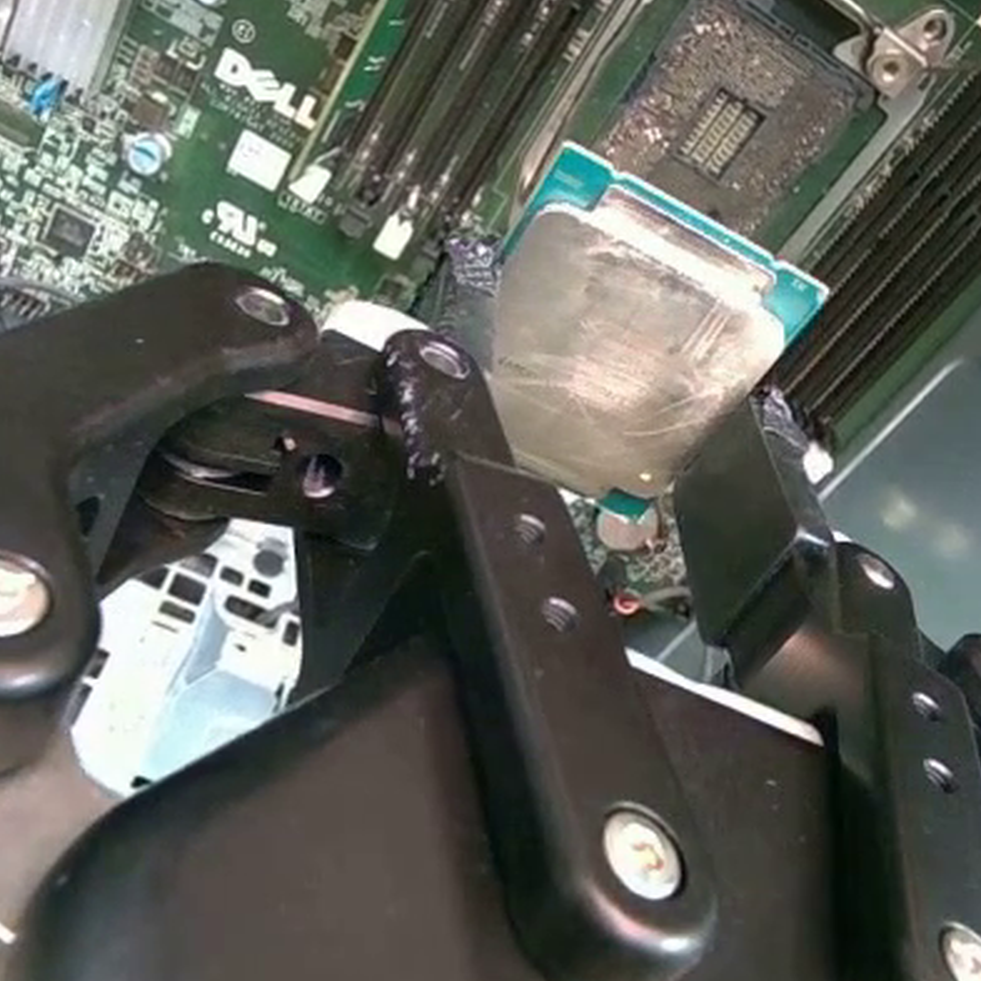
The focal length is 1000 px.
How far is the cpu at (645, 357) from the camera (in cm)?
15.4
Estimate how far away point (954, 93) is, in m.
0.24
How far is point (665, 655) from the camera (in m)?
0.34
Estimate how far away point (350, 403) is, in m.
0.11
